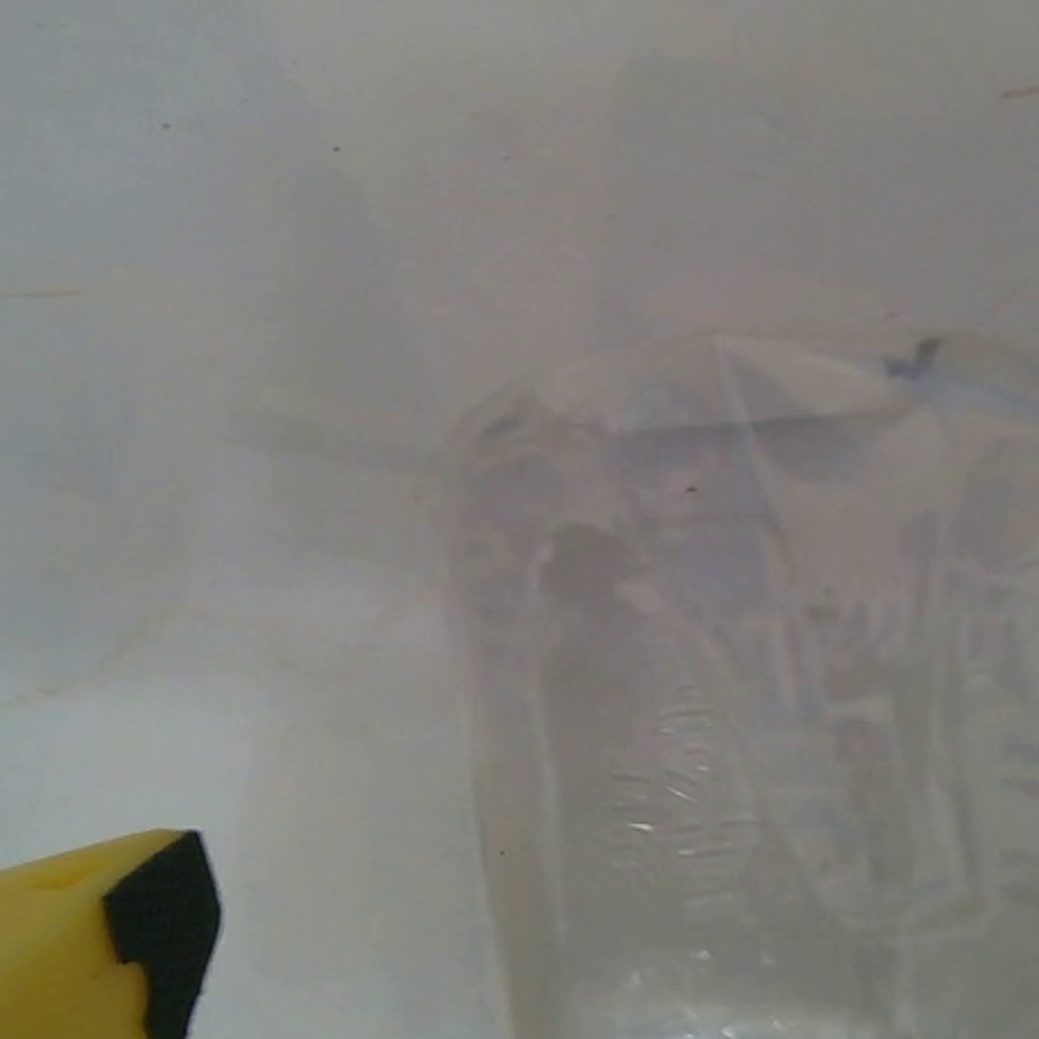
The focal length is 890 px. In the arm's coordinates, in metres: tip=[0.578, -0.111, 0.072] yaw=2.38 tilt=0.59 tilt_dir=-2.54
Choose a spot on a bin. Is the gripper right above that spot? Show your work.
Bin: pixel (827, 750)
Where the gripper would land: (600, 804)
Gap right in the image ≈ 0.036 m
Gap up in the image ≈ 0.008 m
Image right, in the arm's axes = (cos(yaw), sin(yaw)) = (cos(2.38), sin(2.38)) = (-0.724, 0.690)
Image up, in the arm's axes = (-sin(yaw), cos(yaw)) = (-0.690, -0.724)
Move = gap right * image right + gap up * image up = 0.036 * (-0.724, 0.690) + 0.008 * (-0.690, -0.724) = (-0.032, 0.019) m
New position = tip + move = (0.578, -0.111) + (-0.032, 0.019) = (0.546, -0.092) m
Distance to move = sqrt((-0.032)^2 + 0.019^2) = 0.037 m
Lined up (within 0.02 m)? 0.037 >= 0.02, so no
